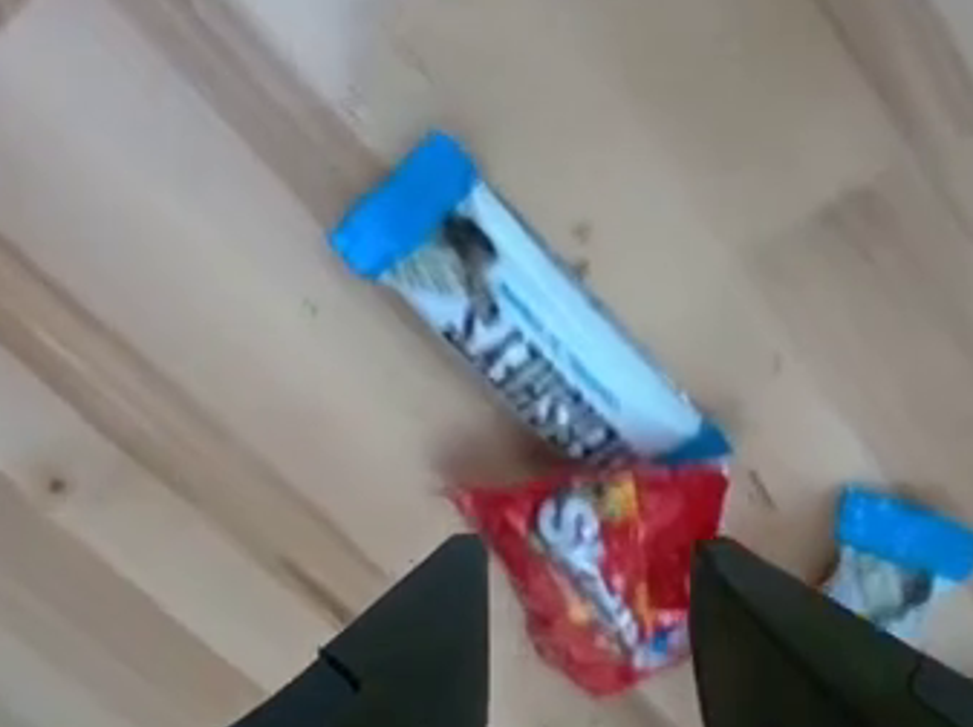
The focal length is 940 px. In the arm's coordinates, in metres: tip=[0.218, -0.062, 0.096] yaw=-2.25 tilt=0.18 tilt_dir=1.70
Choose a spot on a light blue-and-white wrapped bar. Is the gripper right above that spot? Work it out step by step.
Light blue-and-white wrapped bar: at (526, 336)
Going straight down, the gripper lands at: (635, 287)
Offset right in the picture ~ -0.022 m
Offset up in the picture ~ -0.008 m
Picture right, in the arm's axes = (cos(yaw), sin(yaw)) = (cos(-2.25), sin(-2.25)) = (-0.628, -0.778)
Picture up, in the arm's axes = (-sin(yaw), cos(yaw)) = (0.778, -0.628)
Move = offset right * picture right + offset up * picture up = -0.022 * (-0.628, -0.778) + (-0.008) * (0.778, -0.628) = (0.008, 0.022) m
New position = tip + move = (0.218, -0.062) + (0.008, 0.022) = (0.226, -0.040) m
Distance to move = sqrt(0.008**2 + 0.022**2) = 0.023 m
Lined up (within 0.02 m)? 0.023 >= 0.02, so no
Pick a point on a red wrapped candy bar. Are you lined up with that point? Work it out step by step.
Red wrapped candy bar: at (599, 578)
Going straight down, the gripper lands at: (635, 287)
Offset right in the picture ~ -0.004 m
Offset up in the picture ~ -0.064 m
Picture right, in the arm's axes = (cos(yaw), sin(yaw)) = (cos(-2.25), sin(-2.25)) = (-0.628, -0.778)
Picture up, in the arm's axes = (-sin(yaw), cos(yaw)) = (0.778, -0.628)
Move = offset right * picture right + offset up * picture up = -0.004 * (-0.628, -0.778) + (-0.064) * (0.778, -0.628) = (-0.047, 0.043) m
New position = tip + move = (0.218, -0.062) + (-0.047, 0.043) = (0.171, -0.019) m
Distance to move = sqrt((-0.047)**2 + 0.043**2) = 0.064 m
Lined up (within 0.02 m)? 0.064 >= 0.02, so no
